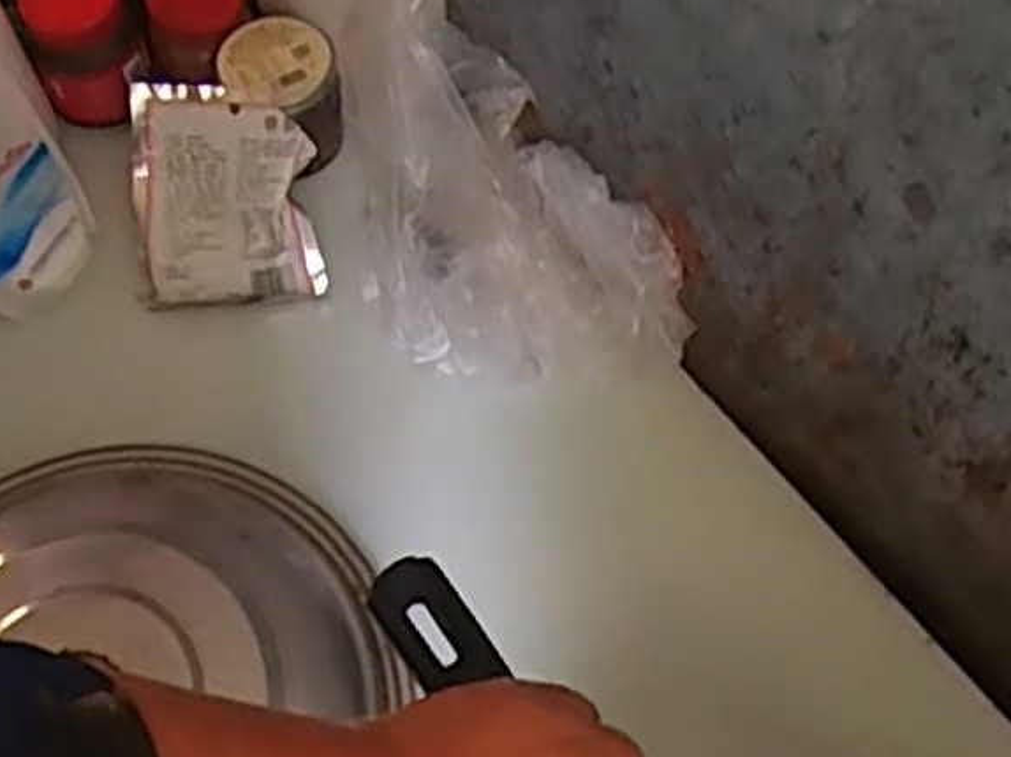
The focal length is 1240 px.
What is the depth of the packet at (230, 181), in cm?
88.9
